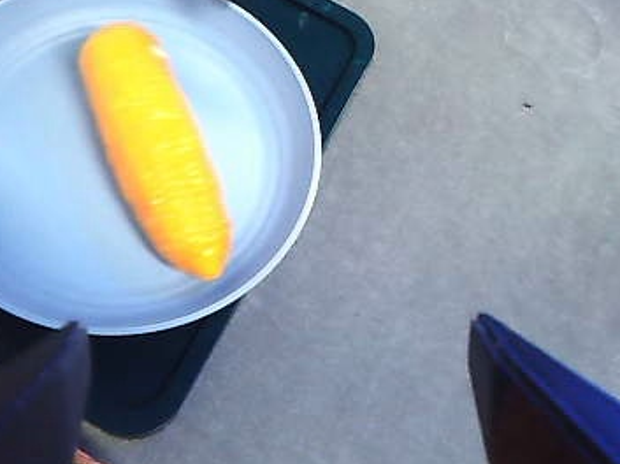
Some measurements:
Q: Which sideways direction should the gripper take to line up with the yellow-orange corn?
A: left
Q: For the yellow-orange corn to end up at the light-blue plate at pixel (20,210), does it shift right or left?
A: left
